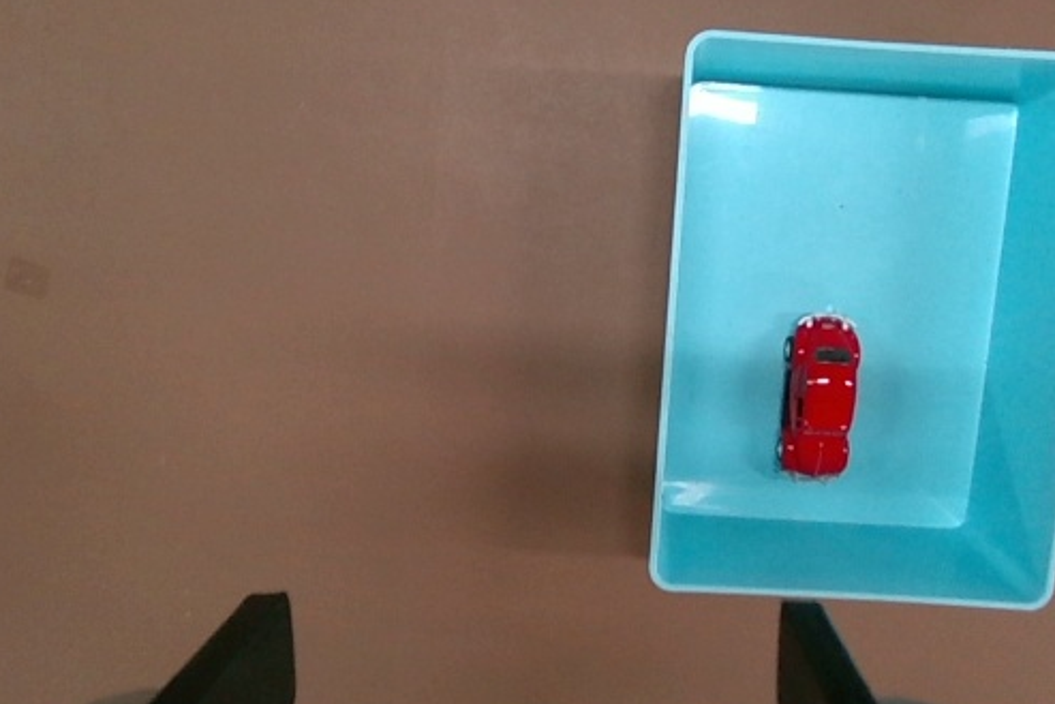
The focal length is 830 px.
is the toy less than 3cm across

No.

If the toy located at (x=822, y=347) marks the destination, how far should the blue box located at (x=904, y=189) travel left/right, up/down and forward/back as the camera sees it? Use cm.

left by 6.1; down by 10.5; back by 2.3

